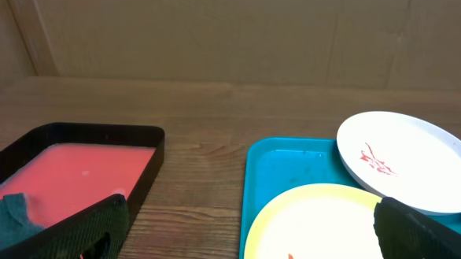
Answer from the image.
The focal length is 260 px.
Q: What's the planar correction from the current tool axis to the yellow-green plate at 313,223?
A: 6.7 cm right / 15.4 cm down.
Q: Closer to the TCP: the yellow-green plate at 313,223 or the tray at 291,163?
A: The yellow-green plate.
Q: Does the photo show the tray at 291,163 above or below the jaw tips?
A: Above.
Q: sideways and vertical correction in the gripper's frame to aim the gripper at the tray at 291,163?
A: 5.5 cm right / 14.6 cm down.
